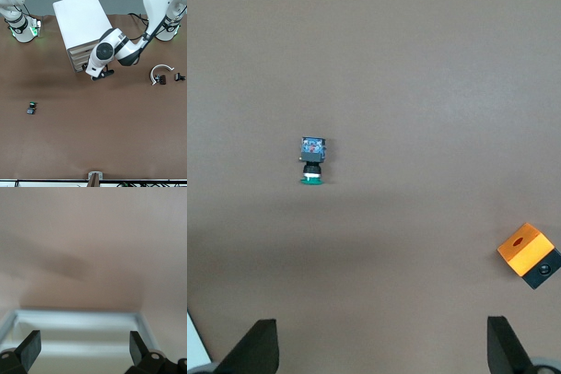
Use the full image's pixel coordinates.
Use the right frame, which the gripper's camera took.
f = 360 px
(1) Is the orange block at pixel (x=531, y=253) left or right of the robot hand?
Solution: right
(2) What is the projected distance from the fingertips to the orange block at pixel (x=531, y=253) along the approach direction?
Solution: 15.3 inches
